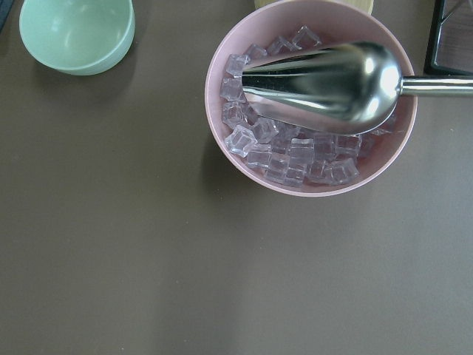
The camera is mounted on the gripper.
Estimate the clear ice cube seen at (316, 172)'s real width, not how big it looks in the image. 2.0 cm.
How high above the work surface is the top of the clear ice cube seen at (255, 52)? 6.6 cm.
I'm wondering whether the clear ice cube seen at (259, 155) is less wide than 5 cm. Yep.
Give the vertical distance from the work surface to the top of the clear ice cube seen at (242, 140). 6.8 cm.
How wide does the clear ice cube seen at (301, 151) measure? 2.6 cm.
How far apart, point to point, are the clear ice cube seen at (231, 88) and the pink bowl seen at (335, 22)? 13.0 cm.
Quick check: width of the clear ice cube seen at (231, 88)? 2.3 cm.
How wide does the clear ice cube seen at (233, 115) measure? 2.3 cm.
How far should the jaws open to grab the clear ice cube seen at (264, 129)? 2.5 cm.
